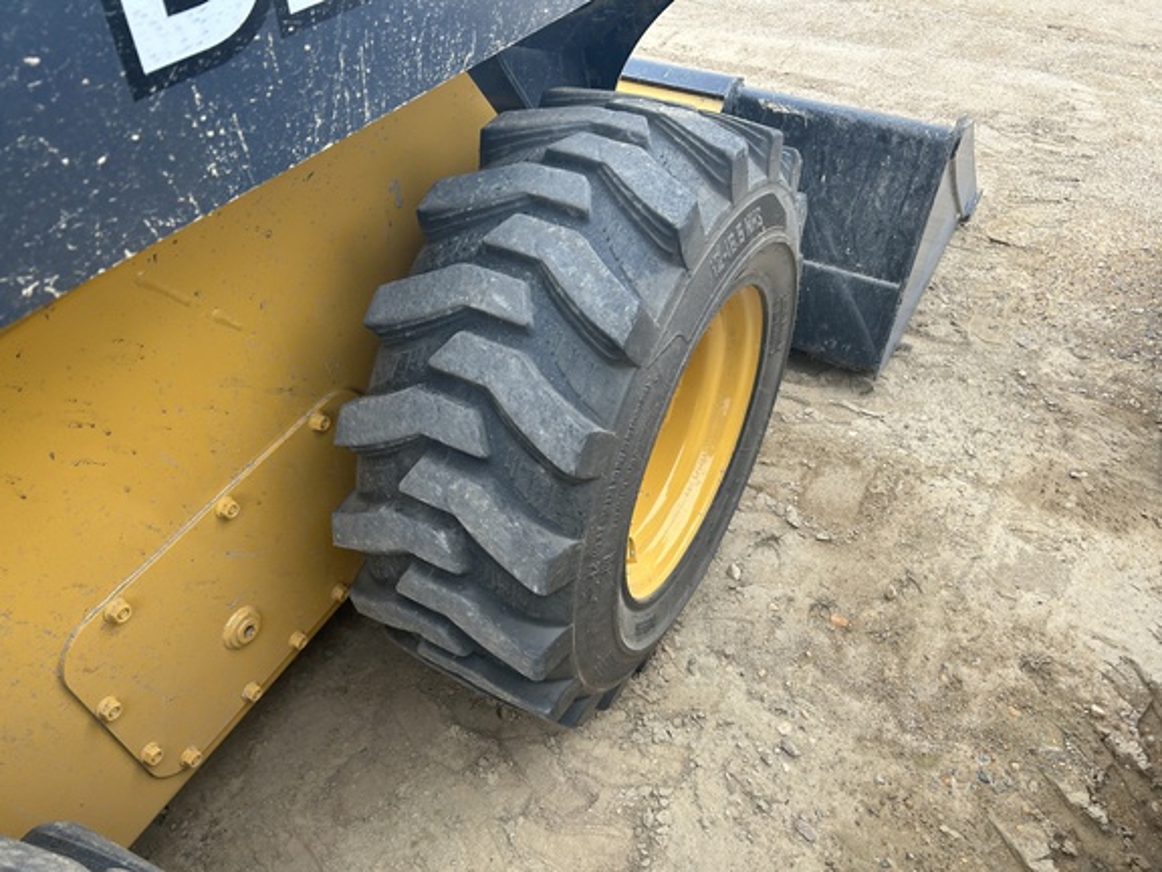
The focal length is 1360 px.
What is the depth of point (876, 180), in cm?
241.8
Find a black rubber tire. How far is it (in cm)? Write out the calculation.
Position in the image: (557, 388)
Edges: (454, 673), (660, 103)
Size in the image = √((660 − 454)² + (673 − 103)²) = 606 px
True size ≈ 67.2 cm
Distance = focal length × true size ÷ size in the image = 1360 × 67.2 ÷ 606 = 150.8 cm
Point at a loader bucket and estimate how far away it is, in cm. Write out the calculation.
Position in the image: (854, 208)
Edges: (725, 75), (914, 309)
Size in the image = √((914 − 725)² + (309 − 75)²) = 301 px
True size ≈ 54.7 cm
Distance = focal length × true size ÷ size in the image = 1360 × 54.7 ÷ 301 = 247.1 cm
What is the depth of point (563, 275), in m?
1.442
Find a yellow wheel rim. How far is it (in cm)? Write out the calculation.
Position in the image: (694, 443)
Edges: (638, 600), (751, 285)
Size in the image = √((751 − 638)² + (600 − 285)²) = 335 px
True size ≈ 49.9 cm
Distance = focal length × true size ÷ size in the image = 1360 × 49.9 ÷ 335 = 202.6 cm
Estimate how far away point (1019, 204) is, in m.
3.235
